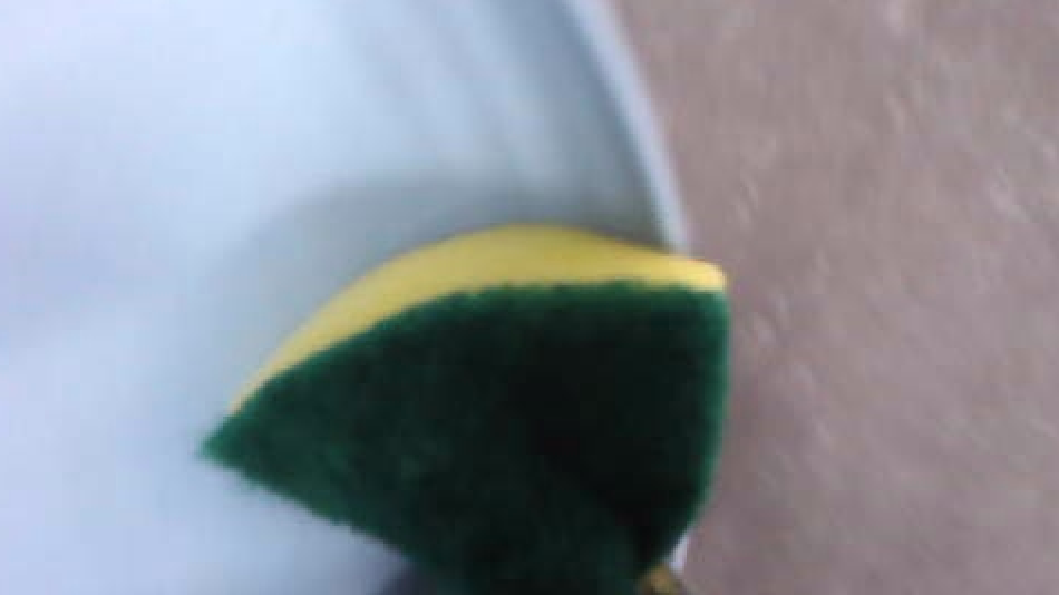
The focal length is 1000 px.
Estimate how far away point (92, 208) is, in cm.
14.9
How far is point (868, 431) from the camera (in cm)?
33.3
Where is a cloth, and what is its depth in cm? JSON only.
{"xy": [516, 428], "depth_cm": 12.7}
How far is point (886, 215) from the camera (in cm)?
35.5
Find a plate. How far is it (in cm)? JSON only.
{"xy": [92, 295], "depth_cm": 15.2}
